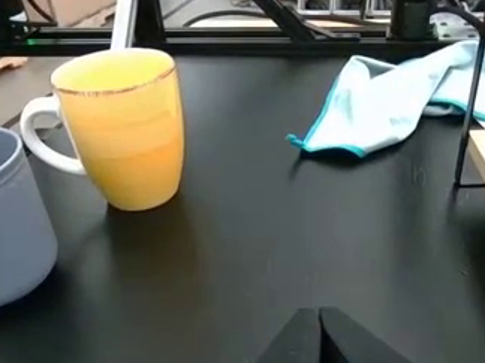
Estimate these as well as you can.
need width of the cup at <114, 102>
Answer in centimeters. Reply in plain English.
The real width of the cup at <114, 102> is roughly 11.5 centimeters.
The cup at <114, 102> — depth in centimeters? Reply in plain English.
Measured from the camera, the cup at <114, 102> is 31.0 centimeters away.
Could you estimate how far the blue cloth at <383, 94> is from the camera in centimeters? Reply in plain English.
Relative to the camera, the blue cloth at <383, 94> sits at a depth of 48.2 centimeters.
